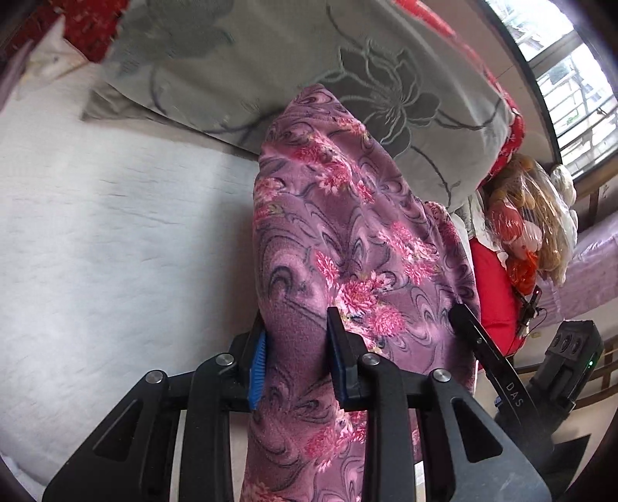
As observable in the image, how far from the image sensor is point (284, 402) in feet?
0.27

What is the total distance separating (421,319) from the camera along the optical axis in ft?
0.48

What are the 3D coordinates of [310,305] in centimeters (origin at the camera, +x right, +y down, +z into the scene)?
(0.3, 2.1, 9.9)

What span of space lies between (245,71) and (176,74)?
80 millimetres

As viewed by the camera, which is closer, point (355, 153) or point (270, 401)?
point (270, 401)

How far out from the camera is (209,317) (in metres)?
0.17

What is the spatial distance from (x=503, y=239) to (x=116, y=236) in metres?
0.99

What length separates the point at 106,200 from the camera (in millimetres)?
152

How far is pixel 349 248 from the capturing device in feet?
0.47

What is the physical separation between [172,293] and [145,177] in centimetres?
11.7

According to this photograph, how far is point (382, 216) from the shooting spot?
6.77 inches

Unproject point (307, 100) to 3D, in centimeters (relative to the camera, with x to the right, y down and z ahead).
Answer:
(0.4, -13.5, 17.6)

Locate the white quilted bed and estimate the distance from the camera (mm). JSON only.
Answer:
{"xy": [116, 251], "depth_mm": 147}

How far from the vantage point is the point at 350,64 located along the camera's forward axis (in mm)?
215

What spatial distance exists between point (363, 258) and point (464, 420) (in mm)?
110

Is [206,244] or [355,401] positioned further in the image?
[206,244]

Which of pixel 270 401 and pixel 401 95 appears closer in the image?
pixel 270 401

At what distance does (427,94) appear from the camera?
0.24 metres
